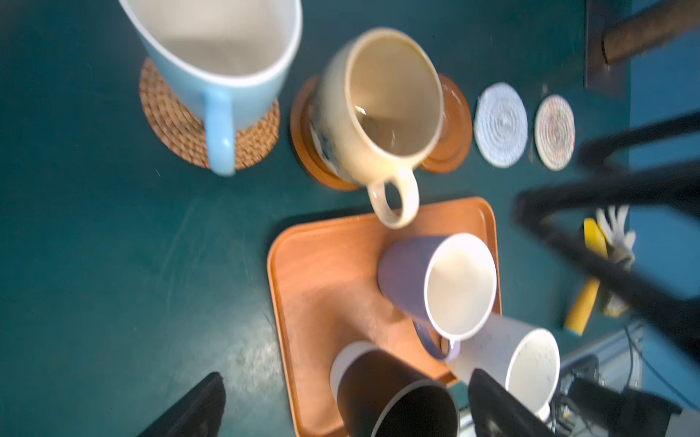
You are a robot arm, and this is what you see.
The range from the camera to the point at (x=431, y=250) is 21.0 centimeters.
Looking at the point at (x=395, y=325) and the point at (x=306, y=314), the camera sits closer to the point at (x=306, y=314).
From where the picture was taken, the point at (x=632, y=103) is about 49.0 centimeters away.
The point at (x=317, y=295) sits 25.4 centimeters from the camera.
Measured from the camera, the point at (x=58, y=82) is 17.5 centimeters away.
In camera coordinates, the point at (x=183, y=179) has a depth of 20.6 centimeters.
